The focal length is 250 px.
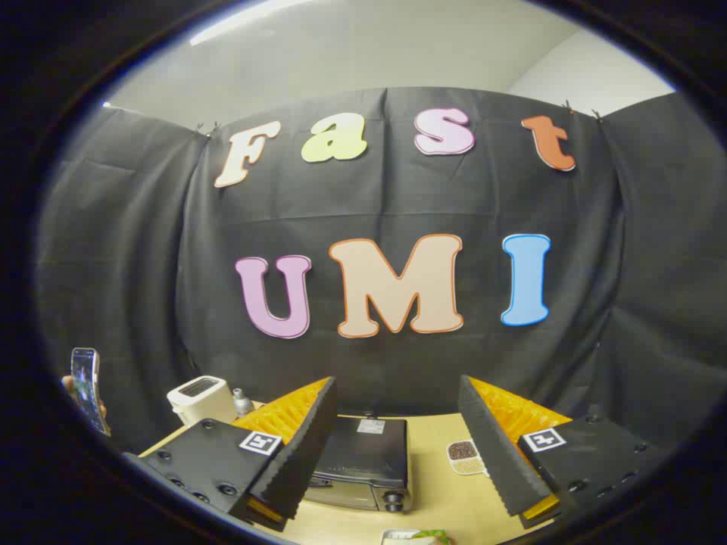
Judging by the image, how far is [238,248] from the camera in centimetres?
77.3

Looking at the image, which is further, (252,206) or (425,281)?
(252,206)

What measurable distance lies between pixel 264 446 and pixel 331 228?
67.5cm

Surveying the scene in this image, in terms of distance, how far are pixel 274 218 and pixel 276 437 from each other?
2.508 feet

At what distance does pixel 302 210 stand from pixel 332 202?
0.317ft

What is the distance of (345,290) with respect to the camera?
0.687 metres

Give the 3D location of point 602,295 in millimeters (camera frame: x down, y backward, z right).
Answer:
(79, -533, 781)

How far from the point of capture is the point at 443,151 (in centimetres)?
63.6

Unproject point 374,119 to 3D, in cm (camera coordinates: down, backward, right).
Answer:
(-57.9, -67.1, 1.0)

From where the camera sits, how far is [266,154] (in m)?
0.753

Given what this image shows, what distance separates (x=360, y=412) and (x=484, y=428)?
77.9 centimetres

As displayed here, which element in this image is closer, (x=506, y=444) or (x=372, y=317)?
(x=506, y=444)

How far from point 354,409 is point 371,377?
16.9 centimetres

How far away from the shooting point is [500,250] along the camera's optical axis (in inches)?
23.96

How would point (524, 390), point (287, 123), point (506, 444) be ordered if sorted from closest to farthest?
point (506, 444) < point (524, 390) < point (287, 123)

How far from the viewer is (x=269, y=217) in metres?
0.745

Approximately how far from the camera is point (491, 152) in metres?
0.604

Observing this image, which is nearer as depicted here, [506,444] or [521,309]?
[506,444]

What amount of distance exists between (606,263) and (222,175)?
4.768 ft

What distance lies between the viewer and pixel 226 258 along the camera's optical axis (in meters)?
0.785

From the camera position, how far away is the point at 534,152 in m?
0.572

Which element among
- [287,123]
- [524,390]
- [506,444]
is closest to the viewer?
[506,444]

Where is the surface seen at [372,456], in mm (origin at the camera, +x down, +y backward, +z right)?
(353, -308, -3)
